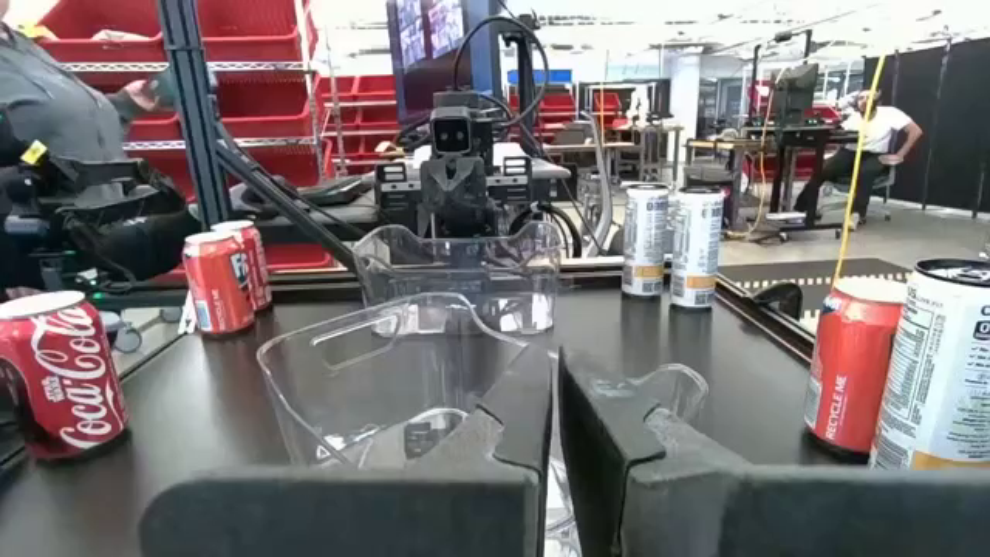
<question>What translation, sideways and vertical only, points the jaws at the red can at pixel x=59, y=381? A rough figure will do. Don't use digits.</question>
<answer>left by three hundred forty-nine millimetres, down by one hundred forty-nine millimetres</answer>
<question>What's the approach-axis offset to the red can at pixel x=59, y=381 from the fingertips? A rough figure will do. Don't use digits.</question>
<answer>two hundred thirty millimetres</answer>
